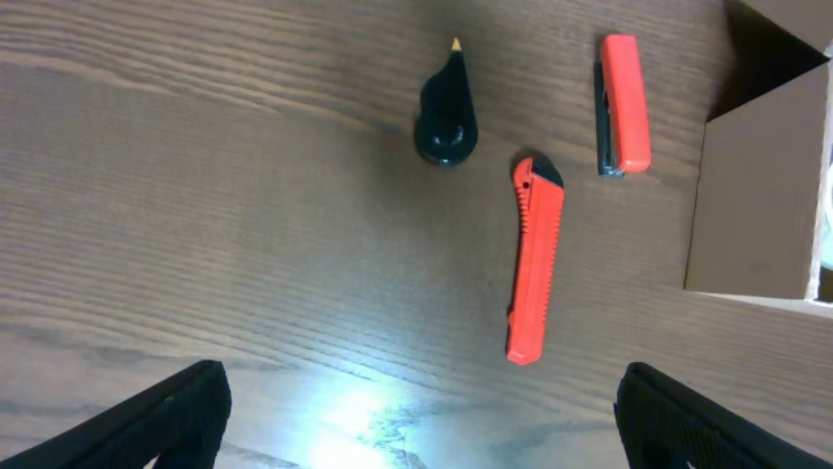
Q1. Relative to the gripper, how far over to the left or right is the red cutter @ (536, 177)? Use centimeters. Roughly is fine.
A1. right: 9 centimeters

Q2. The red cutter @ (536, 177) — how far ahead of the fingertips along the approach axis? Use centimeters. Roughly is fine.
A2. approx. 22 centimeters

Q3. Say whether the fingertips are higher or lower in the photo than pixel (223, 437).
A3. higher

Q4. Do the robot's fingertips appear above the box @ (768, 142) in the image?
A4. no

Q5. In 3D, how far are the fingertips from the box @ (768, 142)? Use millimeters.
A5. approx. 292 millimeters

